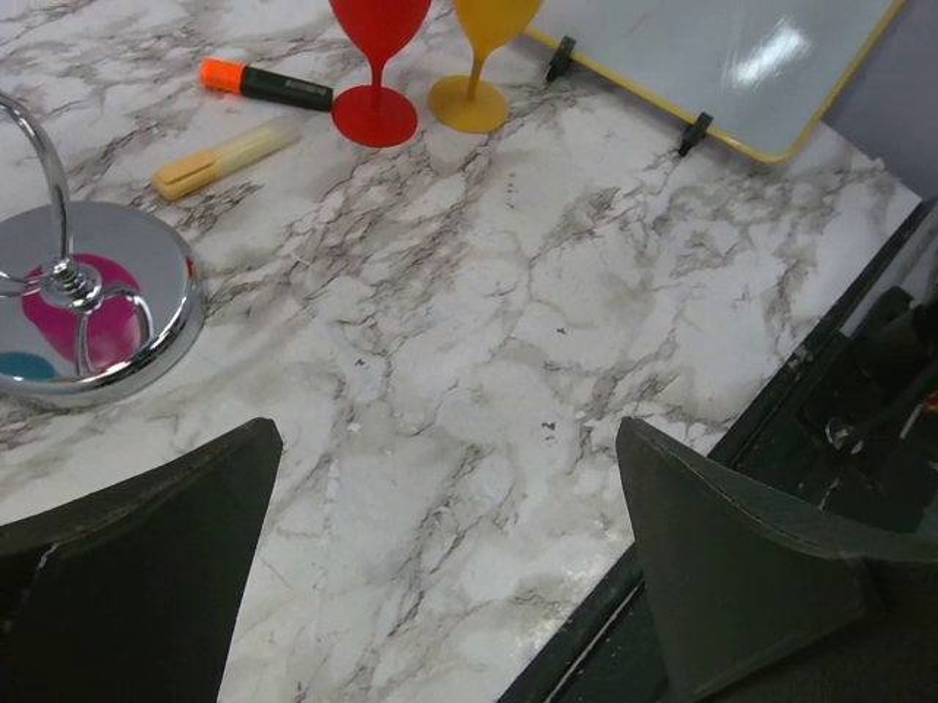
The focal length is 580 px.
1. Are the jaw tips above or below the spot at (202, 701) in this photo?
above
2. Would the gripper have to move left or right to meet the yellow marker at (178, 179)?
left
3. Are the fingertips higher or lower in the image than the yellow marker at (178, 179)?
lower
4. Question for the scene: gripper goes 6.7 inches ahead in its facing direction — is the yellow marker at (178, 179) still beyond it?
yes
